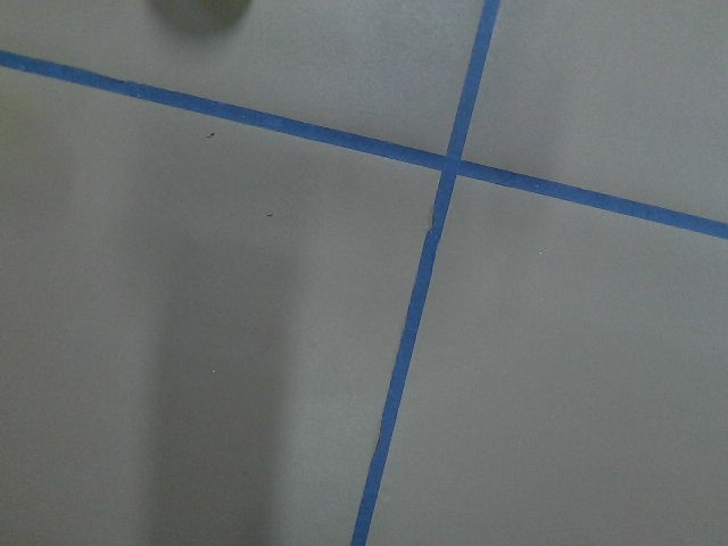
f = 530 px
- In this image, is pixel 311,294 over 0.26 metres away from the camera? True or false?
- true
- So how far away from us is pixel 680,51 in this picture?
- 0.345 metres
- Can you tell how far pixel 233,488 is from the camera?
- 0.360 metres
- distance from pixel 233,488 to pixel 311,294?
- 0.144 metres
- What is the depth value of pixel 337,198?
- 0.348 metres
- Please determine how far apart pixel 444,93 and pixel 43,206 are.
- 0.274 metres
